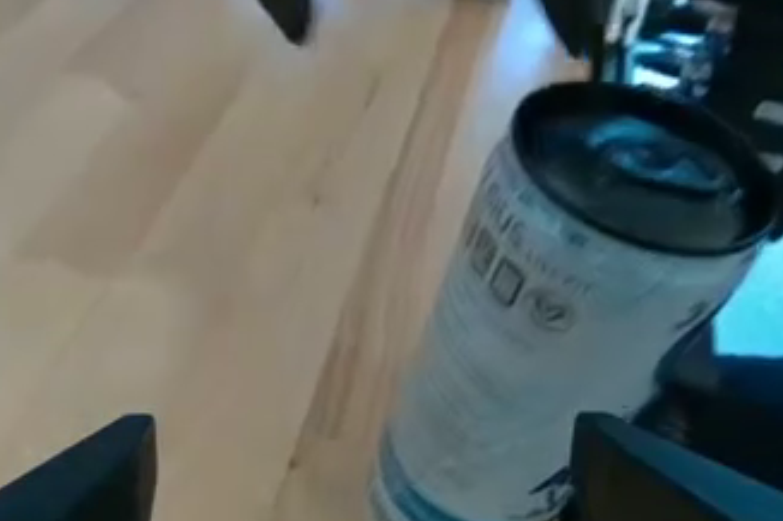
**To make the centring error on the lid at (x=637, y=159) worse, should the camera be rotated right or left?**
left

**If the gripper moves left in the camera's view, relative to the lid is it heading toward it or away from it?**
away from it

